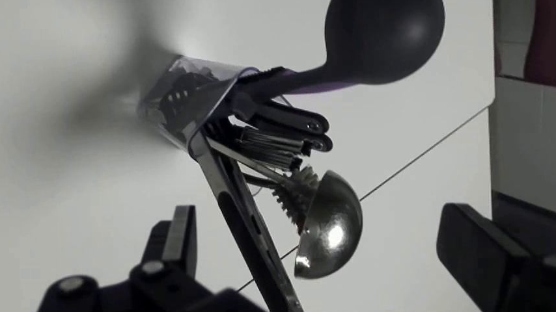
**Question:** Give the depth of the point at column 473, row 69 relative to the camera. In cm, please. Reply in plain English.
**Answer:** Seen from the camera, the point at column 473, row 69 lies at a depth of 89.5 cm.

**Question:** Which is nearer to the camera, would you say: the point at column 451, row 298 or the point at column 500, row 8? Reply in plain English.
**Answer:** Between the point at column 451, row 298 and the point at column 500, row 8, the one closer to the camera is the point at column 451, row 298.

**Question:** Guess how far the point at column 180, row 37 is from the lens. In cm, please. Reply in plain English.
**Answer:** The point at column 180, row 37 sits 53.7 cm from the camera.

